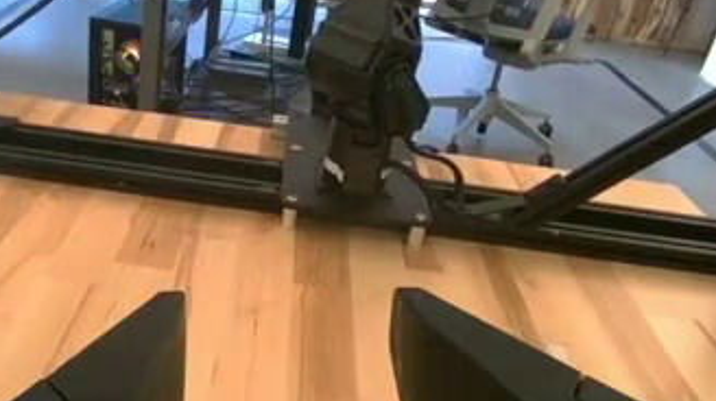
Give the depth of the point at (546,134) relative to the camera. (Unit: m)
3.38

Give the depth of the point at (699,49) relative to the camera. (Unit: m)
5.24

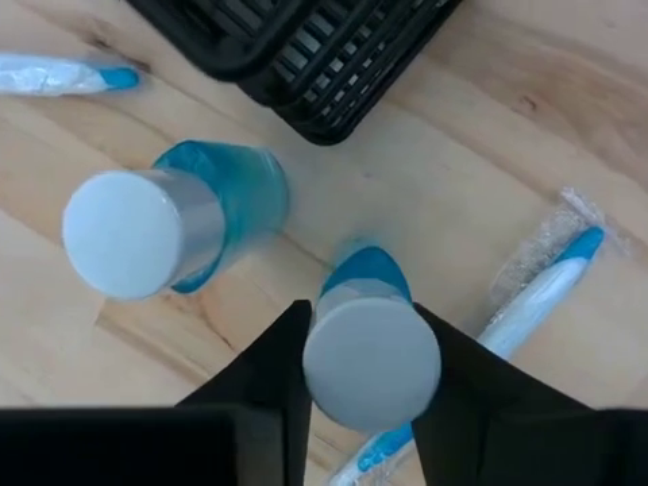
Give the depth of the point at (597,263) relative to the camera. (Unit: m)
0.15

Give the depth of the point at (101,80) relative to the camera. (Unit: m)
0.15

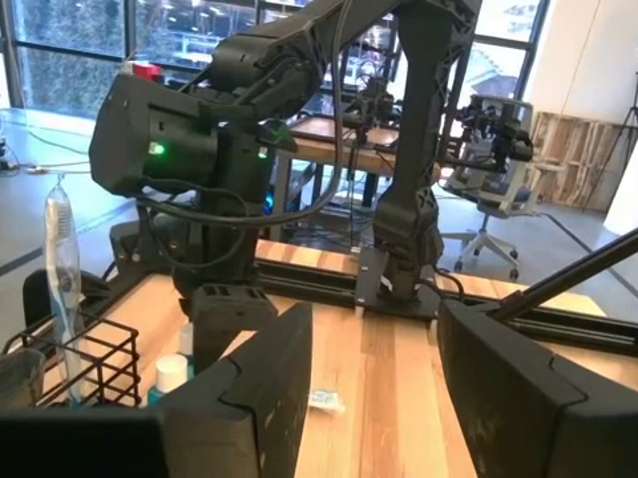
Give the depth of the point at (53,116) relative to the camera. (Unit: m)
4.79

Give the depth of the point at (606,55) relative to the camera. (Unit: m)
4.23

